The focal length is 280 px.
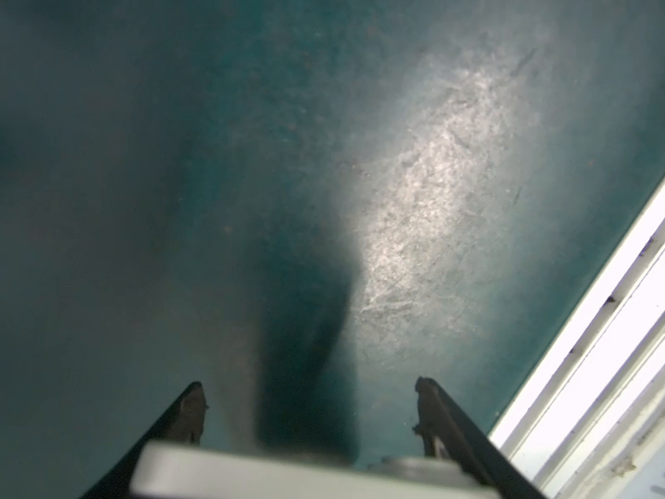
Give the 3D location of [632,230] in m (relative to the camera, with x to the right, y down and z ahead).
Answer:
(0.138, -0.008, 0.142)

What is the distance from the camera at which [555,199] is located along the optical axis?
0.445 feet

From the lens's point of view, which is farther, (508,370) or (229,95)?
(508,370)

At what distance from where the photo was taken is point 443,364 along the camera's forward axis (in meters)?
0.156

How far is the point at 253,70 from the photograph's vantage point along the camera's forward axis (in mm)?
112

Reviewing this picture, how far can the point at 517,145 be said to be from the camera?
12.8 cm

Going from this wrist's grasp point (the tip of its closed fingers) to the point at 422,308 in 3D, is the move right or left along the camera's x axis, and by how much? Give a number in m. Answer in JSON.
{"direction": "right", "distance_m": 0.054}

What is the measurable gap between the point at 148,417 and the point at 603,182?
0.842 ft

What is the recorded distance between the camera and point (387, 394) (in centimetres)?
15.9

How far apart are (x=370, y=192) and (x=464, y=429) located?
0.287ft

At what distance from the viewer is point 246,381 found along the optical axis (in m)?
0.152

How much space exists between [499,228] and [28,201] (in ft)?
0.727

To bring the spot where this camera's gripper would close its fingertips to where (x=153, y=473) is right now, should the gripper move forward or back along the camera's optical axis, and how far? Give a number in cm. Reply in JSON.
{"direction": "back", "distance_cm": 3.5}

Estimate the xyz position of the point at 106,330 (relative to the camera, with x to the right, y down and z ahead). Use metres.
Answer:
(-0.120, 0.040, 0.139)

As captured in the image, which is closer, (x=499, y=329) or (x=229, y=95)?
(x=229, y=95)

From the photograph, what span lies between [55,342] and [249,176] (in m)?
0.137

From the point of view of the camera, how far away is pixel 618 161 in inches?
5.22

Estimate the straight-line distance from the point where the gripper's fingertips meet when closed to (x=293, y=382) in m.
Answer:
0.064

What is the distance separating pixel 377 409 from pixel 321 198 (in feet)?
0.377

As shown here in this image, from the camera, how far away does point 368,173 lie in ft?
0.416

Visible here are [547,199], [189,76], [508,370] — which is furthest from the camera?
[508,370]

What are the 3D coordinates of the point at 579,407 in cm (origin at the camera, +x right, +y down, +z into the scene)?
(13.6, 8.2, 17.0)

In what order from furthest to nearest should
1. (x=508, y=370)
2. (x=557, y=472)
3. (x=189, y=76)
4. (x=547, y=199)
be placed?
(x=557, y=472), (x=508, y=370), (x=547, y=199), (x=189, y=76)

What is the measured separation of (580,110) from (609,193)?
0.127 feet

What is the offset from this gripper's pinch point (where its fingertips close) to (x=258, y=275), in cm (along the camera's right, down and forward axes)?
(-2.8, -3.6, 4.1)

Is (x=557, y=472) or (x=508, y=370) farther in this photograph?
(x=557, y=472)

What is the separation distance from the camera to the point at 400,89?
0.387ft
